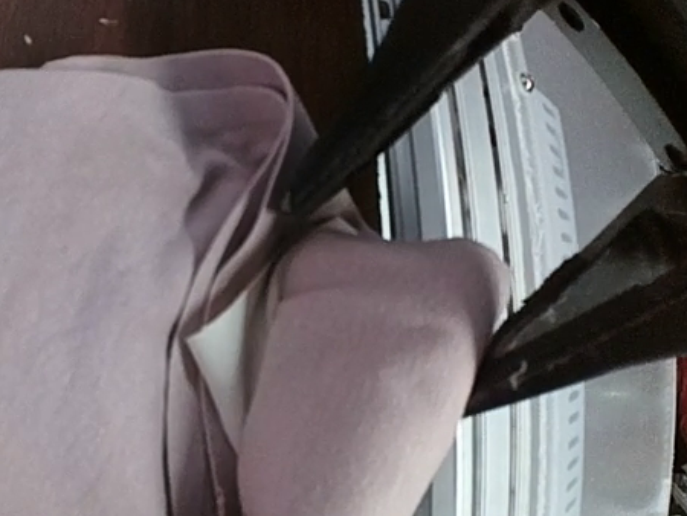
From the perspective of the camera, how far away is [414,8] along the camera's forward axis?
6.6 centimetres

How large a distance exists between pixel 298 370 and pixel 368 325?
0.013 meters

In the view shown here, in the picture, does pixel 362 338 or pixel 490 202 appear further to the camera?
pixel 490 202

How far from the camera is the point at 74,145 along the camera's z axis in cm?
7.5

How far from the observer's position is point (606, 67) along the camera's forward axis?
10.2cm

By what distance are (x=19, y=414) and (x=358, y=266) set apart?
0.060 metres

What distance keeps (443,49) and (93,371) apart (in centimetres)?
7.0

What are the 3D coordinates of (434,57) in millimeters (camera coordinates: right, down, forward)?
(13, -28, 67)

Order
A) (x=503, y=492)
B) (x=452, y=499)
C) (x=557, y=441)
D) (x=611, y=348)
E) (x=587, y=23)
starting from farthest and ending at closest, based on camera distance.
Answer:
(x=557, y=441)
(x=503, y=492)
(x=452, y=499)
(x=587, y=23)
(x=611, y=348)

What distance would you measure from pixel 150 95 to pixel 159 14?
0.022 m

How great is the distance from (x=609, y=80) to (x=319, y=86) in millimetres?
72

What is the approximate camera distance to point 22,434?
0.061 metres

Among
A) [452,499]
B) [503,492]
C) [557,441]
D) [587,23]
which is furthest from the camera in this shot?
[557,441]

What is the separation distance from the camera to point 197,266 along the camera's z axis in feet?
0.291

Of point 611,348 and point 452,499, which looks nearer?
point 611,348

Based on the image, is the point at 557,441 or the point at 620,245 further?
the point at 557,441

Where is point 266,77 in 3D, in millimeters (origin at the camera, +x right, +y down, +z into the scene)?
(-15, -37, 99)

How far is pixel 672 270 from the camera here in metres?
0.074

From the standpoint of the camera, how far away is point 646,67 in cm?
9.0

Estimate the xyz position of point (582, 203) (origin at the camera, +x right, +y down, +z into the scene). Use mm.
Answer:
(137, -33, 274)

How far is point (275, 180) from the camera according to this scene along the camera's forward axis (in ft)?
0.312

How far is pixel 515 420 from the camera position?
186 millimetres
